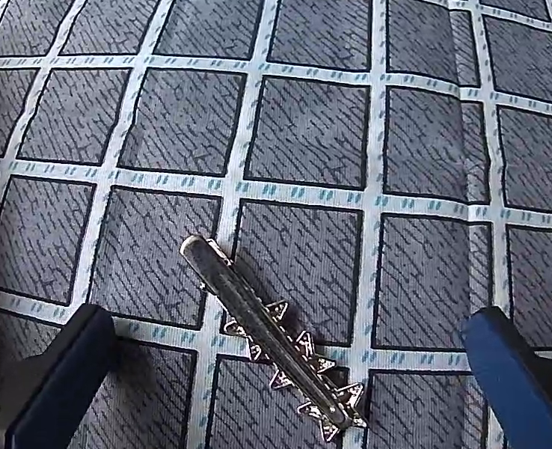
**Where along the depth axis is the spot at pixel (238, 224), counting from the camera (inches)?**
~5.0 inches.

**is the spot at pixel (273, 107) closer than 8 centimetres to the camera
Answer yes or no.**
No.

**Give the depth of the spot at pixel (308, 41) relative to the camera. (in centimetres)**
~14.8 centimetres.

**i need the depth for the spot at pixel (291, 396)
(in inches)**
~4.4 inches.

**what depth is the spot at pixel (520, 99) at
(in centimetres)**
~13.9 centimetres.

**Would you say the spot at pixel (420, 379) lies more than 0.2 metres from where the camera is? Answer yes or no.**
No.

